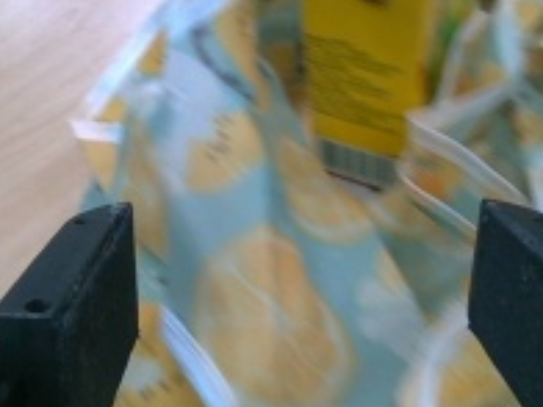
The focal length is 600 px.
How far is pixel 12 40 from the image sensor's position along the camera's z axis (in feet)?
1.113

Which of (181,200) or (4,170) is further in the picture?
(4,170)

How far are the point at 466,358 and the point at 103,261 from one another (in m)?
0.125

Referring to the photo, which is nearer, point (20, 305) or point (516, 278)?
point (20, 305)

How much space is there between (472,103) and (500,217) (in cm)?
12.2

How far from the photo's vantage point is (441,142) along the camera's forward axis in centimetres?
19.3

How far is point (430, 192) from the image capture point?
204 millimetres

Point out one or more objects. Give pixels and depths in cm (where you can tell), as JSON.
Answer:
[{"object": "carton", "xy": [378, 9], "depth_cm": 17.9}, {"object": "fabric", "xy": [308, 336]}]

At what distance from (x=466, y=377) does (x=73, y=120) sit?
21.5 centimetres

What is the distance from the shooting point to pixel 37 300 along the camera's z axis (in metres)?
0.072

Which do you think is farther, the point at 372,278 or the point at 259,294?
the point at 372,278

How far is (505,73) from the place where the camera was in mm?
210

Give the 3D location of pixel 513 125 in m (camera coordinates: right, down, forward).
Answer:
(0.089, -0.029, 0.227)

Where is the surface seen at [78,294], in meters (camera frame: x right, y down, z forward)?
(-0.024, 0.012, 0.075)

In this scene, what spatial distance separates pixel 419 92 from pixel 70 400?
6.17 inches

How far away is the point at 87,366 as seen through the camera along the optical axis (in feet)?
0.253

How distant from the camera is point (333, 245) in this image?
0.190 metres

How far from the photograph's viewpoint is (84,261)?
0.266ft
